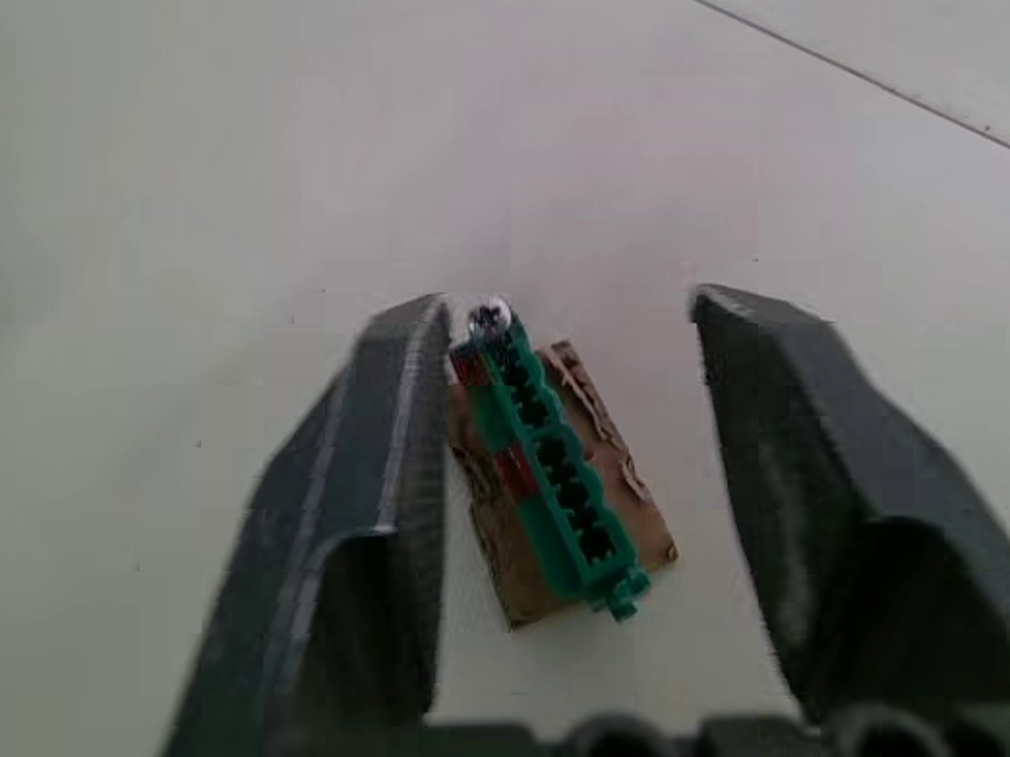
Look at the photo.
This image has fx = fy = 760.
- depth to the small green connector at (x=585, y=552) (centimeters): 10.3
